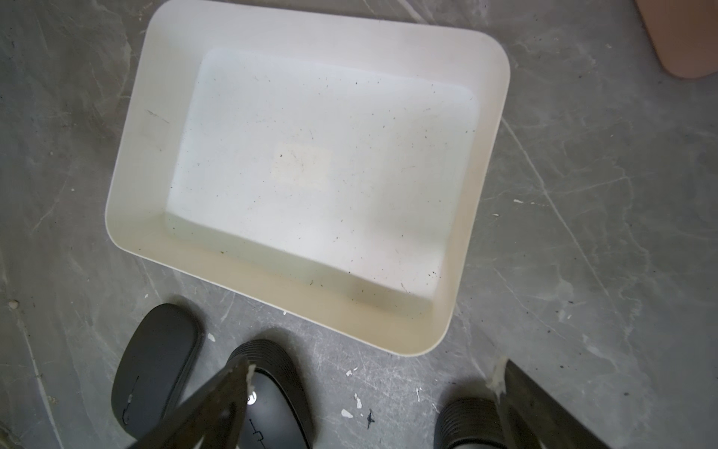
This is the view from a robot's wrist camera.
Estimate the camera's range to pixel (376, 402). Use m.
roughly 0.196 meters
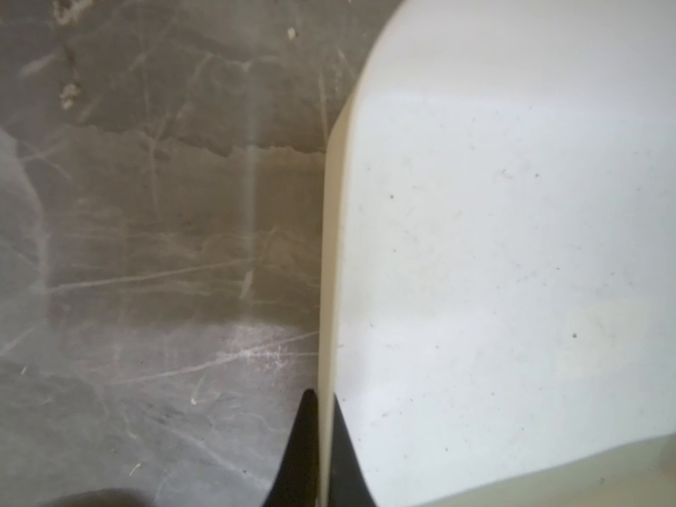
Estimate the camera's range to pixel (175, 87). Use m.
roughly 0.080 meters
